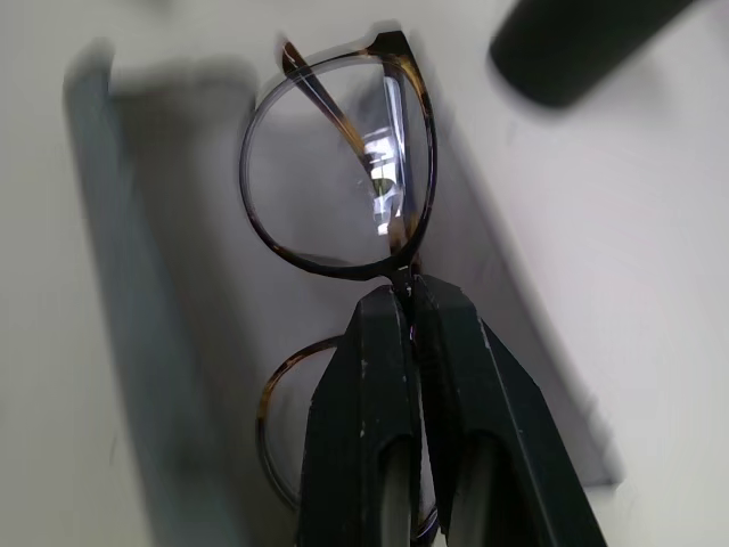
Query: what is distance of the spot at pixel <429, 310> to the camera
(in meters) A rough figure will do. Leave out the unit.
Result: 0.08
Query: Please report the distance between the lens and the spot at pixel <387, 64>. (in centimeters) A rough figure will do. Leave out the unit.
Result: 11
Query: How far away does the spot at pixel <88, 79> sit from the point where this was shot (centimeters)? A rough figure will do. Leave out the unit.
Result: 15
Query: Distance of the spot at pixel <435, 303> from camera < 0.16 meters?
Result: yes
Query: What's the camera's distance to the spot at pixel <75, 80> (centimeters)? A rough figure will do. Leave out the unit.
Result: 15
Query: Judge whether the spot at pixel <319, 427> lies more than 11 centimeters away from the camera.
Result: no
